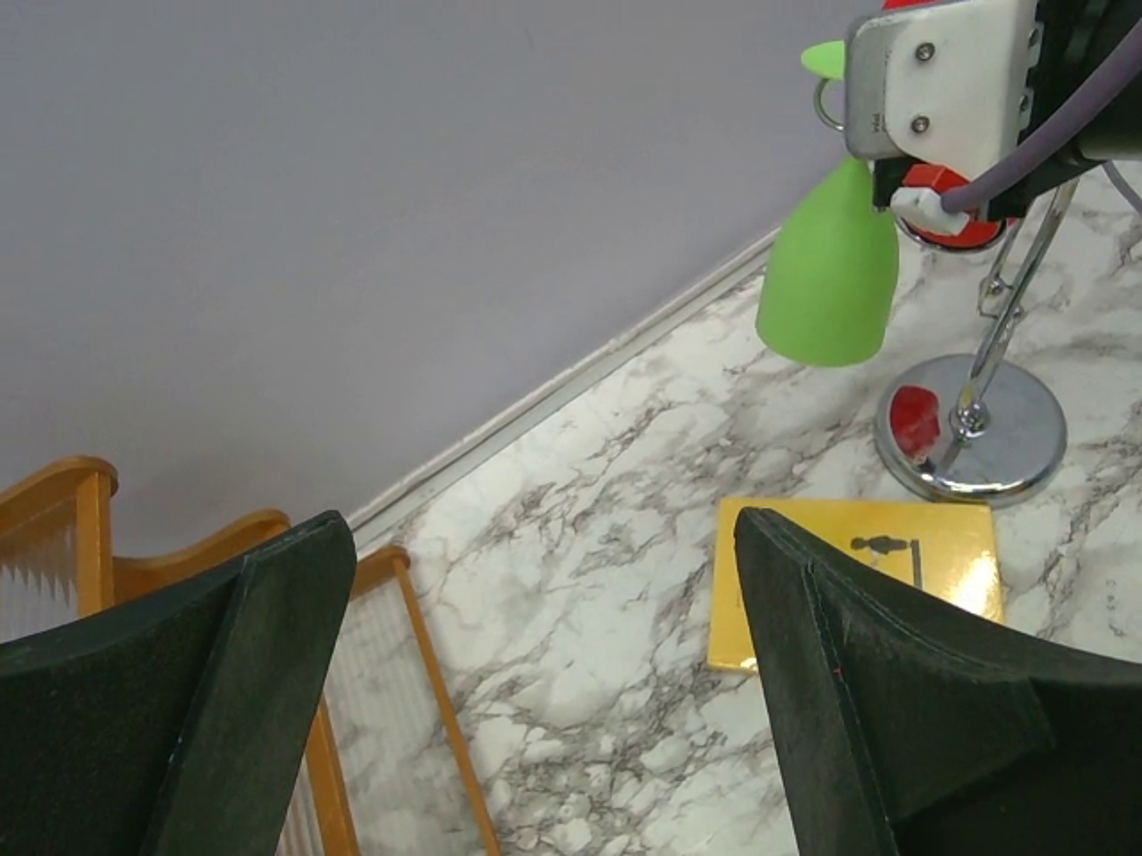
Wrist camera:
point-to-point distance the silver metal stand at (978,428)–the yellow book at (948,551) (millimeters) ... 111
